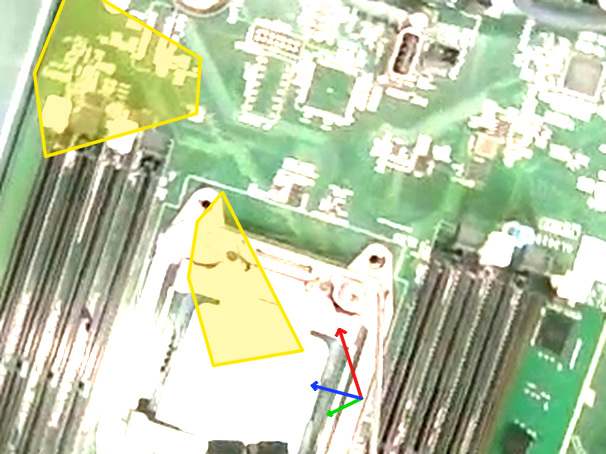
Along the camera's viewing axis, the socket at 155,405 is 23.0 cm out.
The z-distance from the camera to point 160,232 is 22.9 cm.
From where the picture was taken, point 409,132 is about 23.8 cm away.
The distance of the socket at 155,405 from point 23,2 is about 12.6 cm.
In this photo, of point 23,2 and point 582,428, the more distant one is point 582,428.
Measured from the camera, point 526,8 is 22.2 cm away.
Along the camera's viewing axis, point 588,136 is 24.4 cm out.
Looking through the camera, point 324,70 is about 23.3 cm away.
